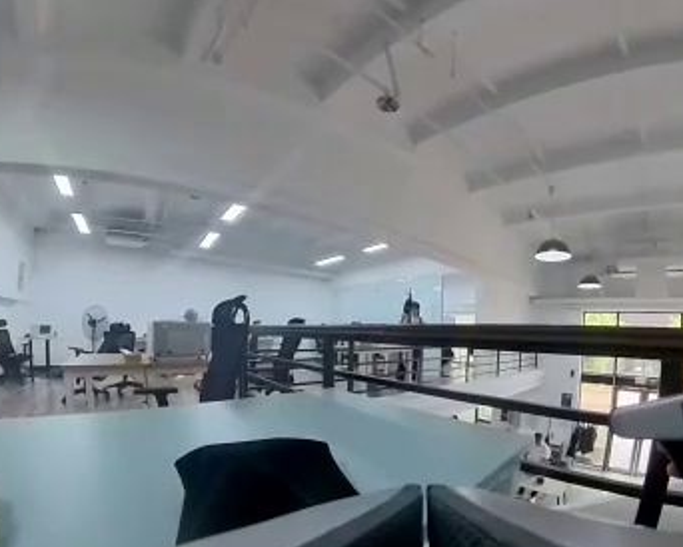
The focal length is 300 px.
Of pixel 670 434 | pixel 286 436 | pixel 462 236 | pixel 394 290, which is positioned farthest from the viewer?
pixel 394 290

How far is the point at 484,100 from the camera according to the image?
320.8 centimetres

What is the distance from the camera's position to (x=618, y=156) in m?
3.01

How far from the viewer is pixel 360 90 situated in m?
3.32

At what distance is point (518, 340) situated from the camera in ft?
2.32

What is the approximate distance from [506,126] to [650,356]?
403.8 centimetres

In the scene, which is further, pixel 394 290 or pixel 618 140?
pixel 394 290

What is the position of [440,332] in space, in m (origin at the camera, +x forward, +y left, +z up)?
(0.926, -0.317, -0.186)

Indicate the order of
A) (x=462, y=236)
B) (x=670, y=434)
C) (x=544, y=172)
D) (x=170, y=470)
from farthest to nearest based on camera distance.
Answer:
1. (x=462, y=236)
2. (x=544, y=172)
3. (x=170, y=470)
4. (x=670, y=434)

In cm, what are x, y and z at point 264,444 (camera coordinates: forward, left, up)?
(42.7, 13.1, -25.7)

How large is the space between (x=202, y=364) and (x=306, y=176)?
7.046ft

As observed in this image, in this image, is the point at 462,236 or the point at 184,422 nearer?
the point at 184,422

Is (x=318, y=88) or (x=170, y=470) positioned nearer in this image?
(x=170, y=470)

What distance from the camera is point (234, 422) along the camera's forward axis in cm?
70.3

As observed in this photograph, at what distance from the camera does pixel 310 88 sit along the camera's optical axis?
339.7cm

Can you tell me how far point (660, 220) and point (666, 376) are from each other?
600.0 centimetres

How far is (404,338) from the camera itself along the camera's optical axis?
1059mm

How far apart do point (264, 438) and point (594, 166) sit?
5.13 meters

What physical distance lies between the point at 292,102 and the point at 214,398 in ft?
10.02

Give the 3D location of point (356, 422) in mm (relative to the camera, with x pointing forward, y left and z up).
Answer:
(707, -26, -374)

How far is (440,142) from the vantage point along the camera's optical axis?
13.636 ft

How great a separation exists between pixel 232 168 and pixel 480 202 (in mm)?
4194

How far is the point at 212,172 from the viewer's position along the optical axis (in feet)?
9.02
